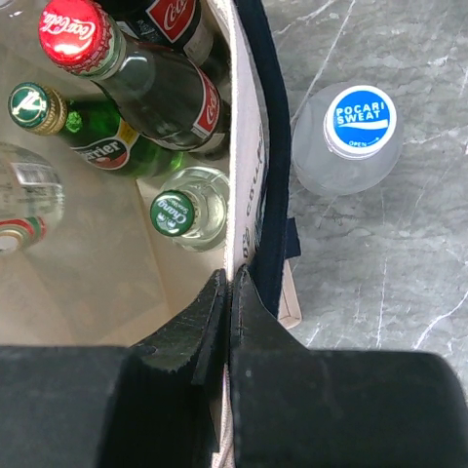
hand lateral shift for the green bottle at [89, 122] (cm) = left by 10
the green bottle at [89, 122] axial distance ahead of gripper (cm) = 13
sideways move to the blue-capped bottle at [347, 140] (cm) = right by 5
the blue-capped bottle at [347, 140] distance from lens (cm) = 17
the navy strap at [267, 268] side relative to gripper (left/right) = right
